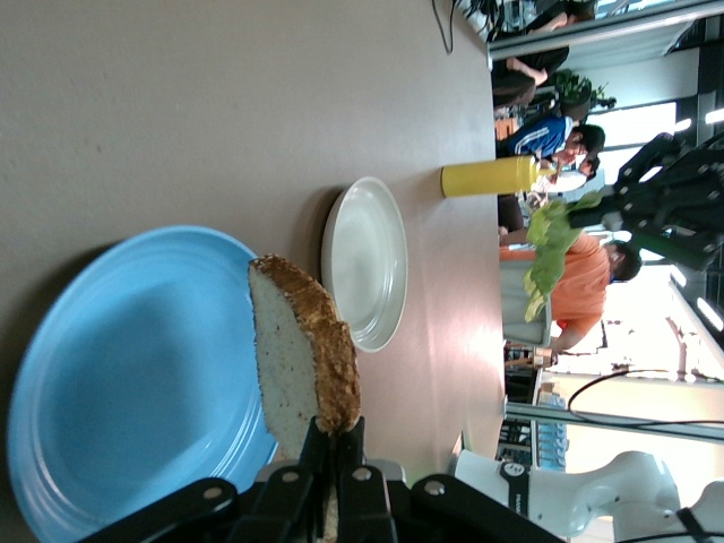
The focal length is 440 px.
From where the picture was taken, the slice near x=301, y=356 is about 6.1 inches away.
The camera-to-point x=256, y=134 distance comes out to 14.3 inches.
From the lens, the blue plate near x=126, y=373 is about 9.8 inches away.
